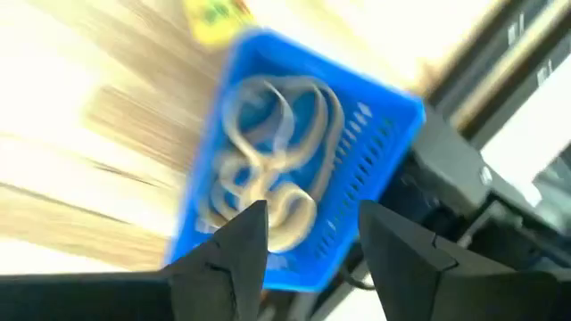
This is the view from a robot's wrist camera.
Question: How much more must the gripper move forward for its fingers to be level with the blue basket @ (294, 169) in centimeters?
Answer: 11

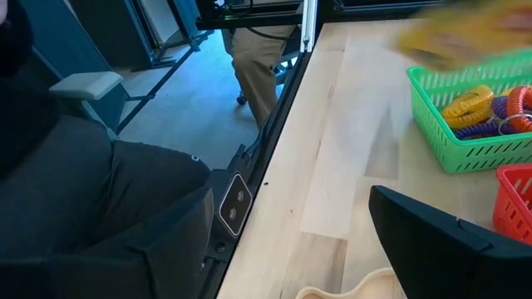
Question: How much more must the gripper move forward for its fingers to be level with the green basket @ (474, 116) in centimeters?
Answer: 15

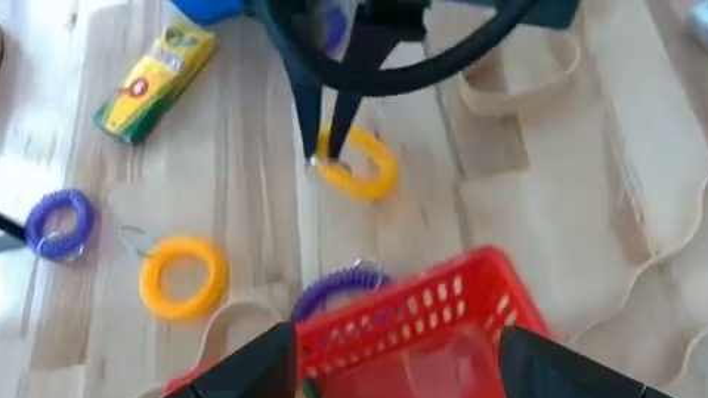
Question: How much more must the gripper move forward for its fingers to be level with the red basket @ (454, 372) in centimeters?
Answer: 10

